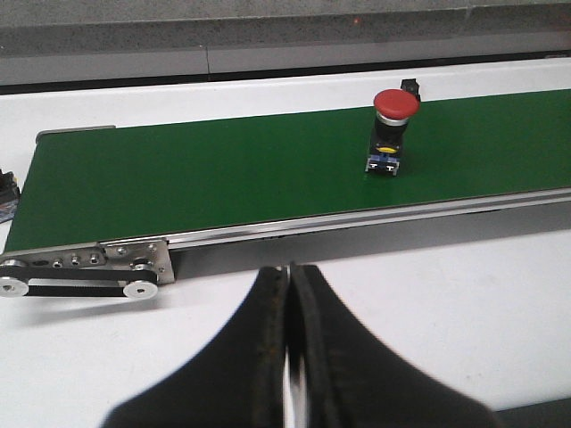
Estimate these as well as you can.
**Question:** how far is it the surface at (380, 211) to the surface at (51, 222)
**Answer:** Best guess: 28.4 cm.

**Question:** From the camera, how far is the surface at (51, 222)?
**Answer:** It's about 37.3 cm away.

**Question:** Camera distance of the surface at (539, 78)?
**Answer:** 66.5 cm, roughly.

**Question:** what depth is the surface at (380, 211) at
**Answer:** I'd estimate 39.0 cm.

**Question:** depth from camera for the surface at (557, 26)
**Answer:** Maybe 65.8 cm.

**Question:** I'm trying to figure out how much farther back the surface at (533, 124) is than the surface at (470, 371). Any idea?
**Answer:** It's 11.1 cm deeper.

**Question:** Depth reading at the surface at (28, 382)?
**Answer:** 34.9 cm from the camera.

